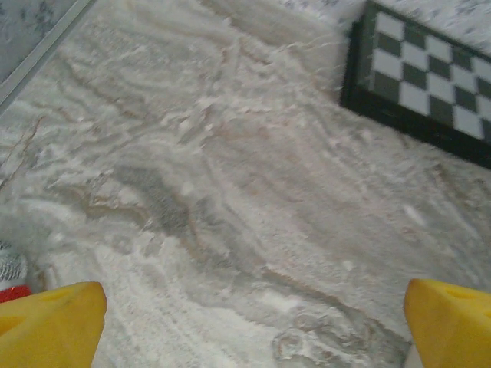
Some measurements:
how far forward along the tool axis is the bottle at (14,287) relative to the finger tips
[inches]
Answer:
3.1 inches
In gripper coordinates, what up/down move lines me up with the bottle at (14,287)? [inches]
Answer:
down: 3.0 inches
